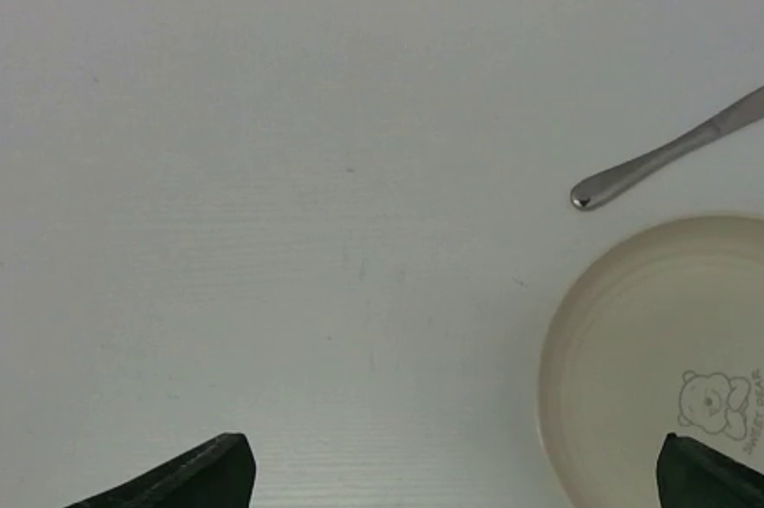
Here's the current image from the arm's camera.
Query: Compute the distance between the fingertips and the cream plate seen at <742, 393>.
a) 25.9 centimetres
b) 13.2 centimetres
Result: a
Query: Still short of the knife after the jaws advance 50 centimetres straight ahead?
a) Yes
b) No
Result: b
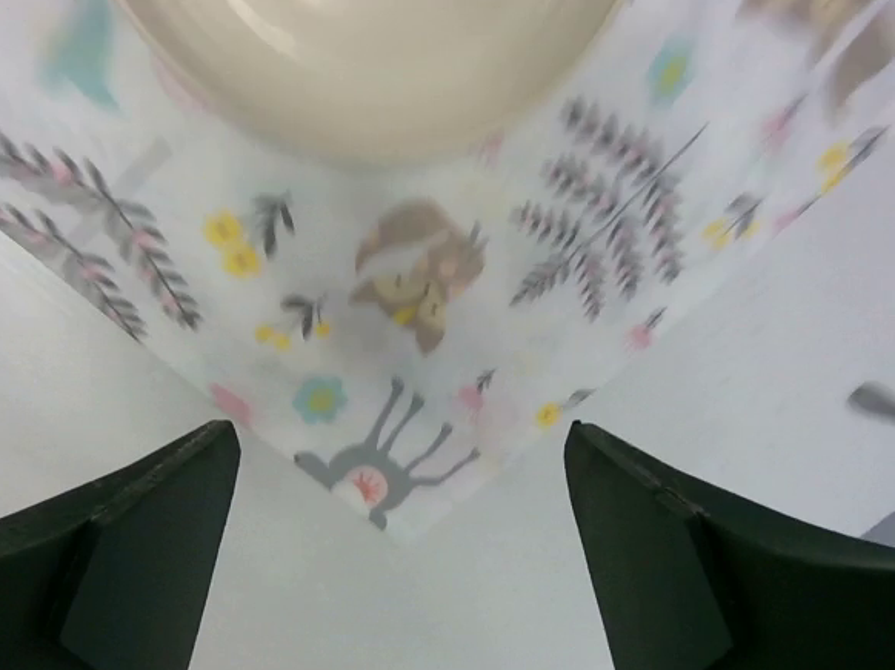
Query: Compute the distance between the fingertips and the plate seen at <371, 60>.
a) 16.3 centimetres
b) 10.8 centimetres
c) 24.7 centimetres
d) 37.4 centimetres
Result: a
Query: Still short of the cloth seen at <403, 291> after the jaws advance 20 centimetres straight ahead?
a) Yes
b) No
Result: b
